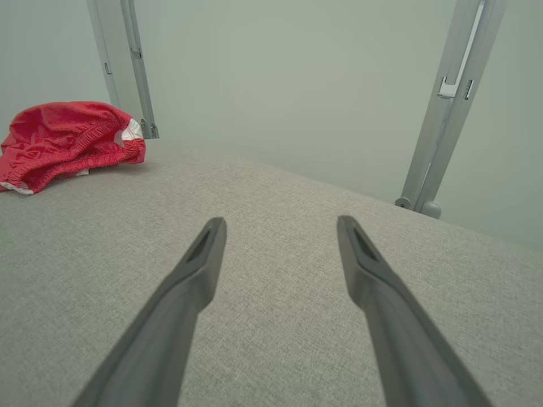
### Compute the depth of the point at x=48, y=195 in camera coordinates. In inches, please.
Approx. 14.8 inches.

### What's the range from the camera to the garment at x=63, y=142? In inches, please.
Approx. 16.0 inches.

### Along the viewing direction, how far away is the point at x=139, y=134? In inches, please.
Approx. 16.0 inches.

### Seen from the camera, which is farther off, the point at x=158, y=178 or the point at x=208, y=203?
The point at x=158, y=178.

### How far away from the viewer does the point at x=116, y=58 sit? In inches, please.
Approx. 37.3 inches.

